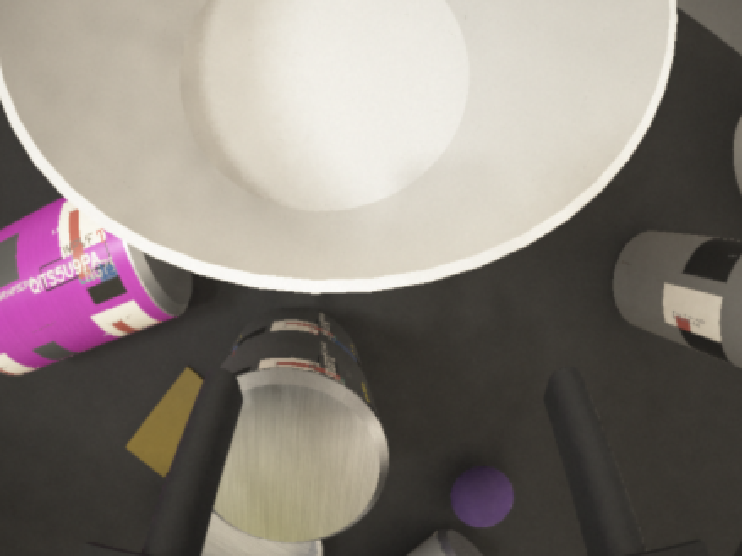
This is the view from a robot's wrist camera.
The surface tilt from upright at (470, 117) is 15°.
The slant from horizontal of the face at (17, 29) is 90°.
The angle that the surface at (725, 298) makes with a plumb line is 0°.
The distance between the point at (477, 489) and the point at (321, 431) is 14.7 cm.
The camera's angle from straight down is 11°.
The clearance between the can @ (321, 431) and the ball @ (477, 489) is 8.2 cm.
